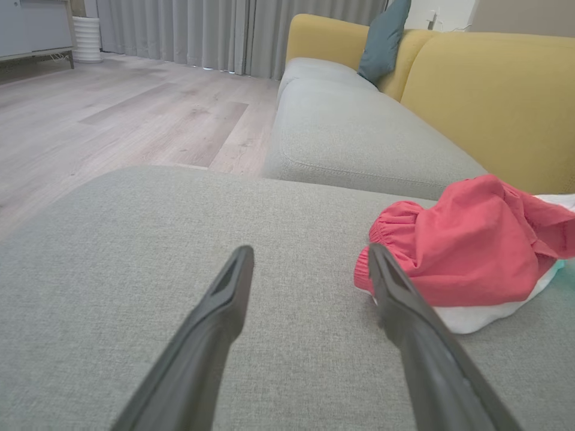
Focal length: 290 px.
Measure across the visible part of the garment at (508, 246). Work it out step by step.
Physical size: about 14.0 cm
Endpoints: (452, 184), (545, 286)
Apparent size = sqrt((545 - 452)^2 + (286 - 184)^2) = 138 px
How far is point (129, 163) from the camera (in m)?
1.140
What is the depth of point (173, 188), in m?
0.362
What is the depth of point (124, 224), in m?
0.287
